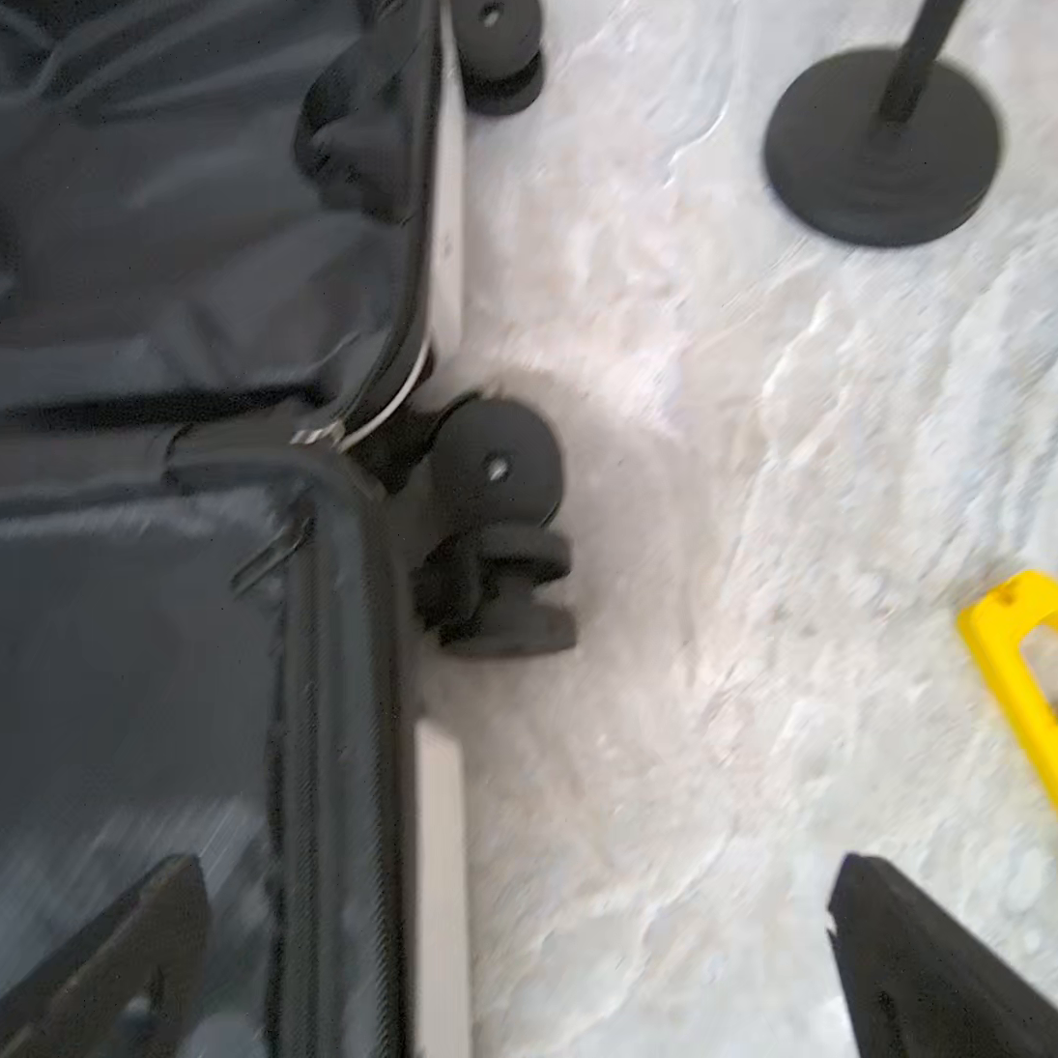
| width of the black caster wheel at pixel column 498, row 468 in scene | 58 mm |
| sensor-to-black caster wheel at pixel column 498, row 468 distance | 286 mm |
